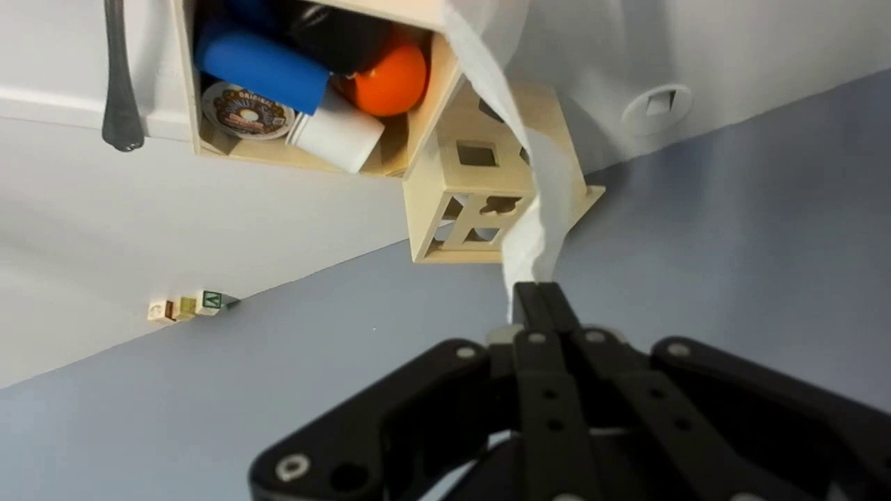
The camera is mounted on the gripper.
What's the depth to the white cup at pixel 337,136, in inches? about 11.3in
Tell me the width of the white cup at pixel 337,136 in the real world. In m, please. about 0.040m
